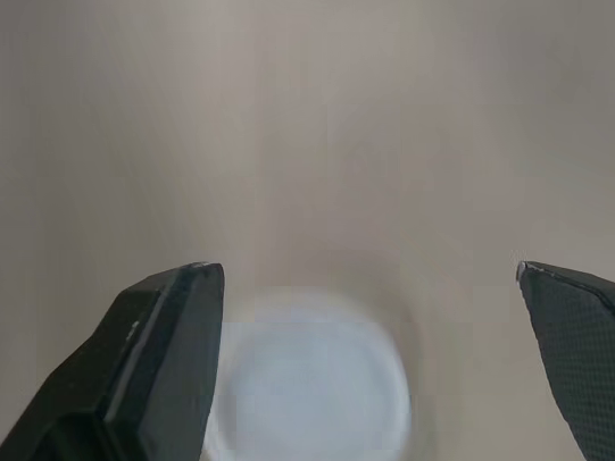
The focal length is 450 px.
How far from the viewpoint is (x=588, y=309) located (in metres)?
0.074

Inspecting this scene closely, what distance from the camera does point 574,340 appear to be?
0.078 m

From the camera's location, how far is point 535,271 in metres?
0.093

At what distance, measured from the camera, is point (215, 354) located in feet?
0.303

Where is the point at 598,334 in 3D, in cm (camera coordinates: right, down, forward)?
(4.8, 1.7, 7.1)

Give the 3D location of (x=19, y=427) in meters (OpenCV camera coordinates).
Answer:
(-0.036, 0.025, 0.057)

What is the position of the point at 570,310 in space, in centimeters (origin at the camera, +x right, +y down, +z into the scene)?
(4.8, 1.5, 8.0)

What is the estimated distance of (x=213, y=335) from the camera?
9.1cm

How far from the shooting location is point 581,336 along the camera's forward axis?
0.076 m

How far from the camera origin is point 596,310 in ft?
0.234

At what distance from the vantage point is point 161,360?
0.063 meters

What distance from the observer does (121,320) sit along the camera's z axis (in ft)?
0.224

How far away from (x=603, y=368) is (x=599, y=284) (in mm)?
15
